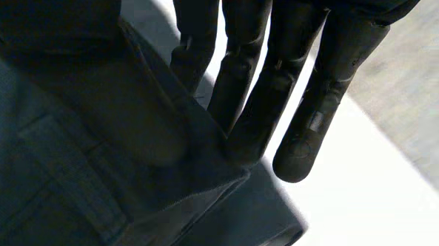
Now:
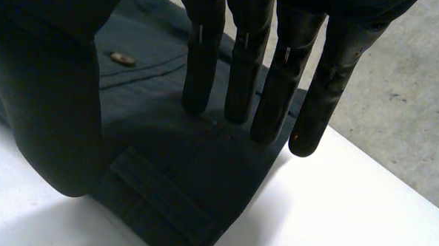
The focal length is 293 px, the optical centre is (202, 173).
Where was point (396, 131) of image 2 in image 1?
[423, 77]
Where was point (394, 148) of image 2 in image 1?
[418, 95]
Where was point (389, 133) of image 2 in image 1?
[415, 80]
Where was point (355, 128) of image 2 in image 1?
[381, 73]
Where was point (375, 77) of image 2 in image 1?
[412, 17]
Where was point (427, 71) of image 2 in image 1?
out of view
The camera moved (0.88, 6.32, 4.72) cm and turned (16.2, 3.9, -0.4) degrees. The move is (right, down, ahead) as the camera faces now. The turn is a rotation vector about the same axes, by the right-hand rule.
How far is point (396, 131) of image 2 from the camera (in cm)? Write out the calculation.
Match in image 1: (423, 77)
Lens distortion: small
Without the rotation = (423, 77) rotated by (-16.2, -3.9, 0.4) degrees = (384, 167)
Disparity in y = 167 - 131 = 36 px
Pixels from centre = 167 - 173 = -6 px
Depth = (focal length * move down - pixels from centre * move ahead) / disparity = (293 * 6.32 - (-6) * 4.72) / 36 = (1851.76 - (-28.32)) / 36 = 1880.08 / 36 = 52.2 cm
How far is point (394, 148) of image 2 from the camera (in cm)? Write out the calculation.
Match in image 1: (418, 95)
Lens distortion: small
Without the rotation = (418, 95) rotated by (-16.2, -3.9, 0.4) degrees = (383, 182)
Disparity in y = 182 - 148 = 34 px
Pixels from centre = 182 - 173 = 9 px
Depth = (focal length * move down - pixels from centre * move ahead) / disparity = (293 * 6.32 - 9 * 4.72) / 34 = (1851.76 - 42.48) / 34 = 1809.28 / 34 = 53.2 cm
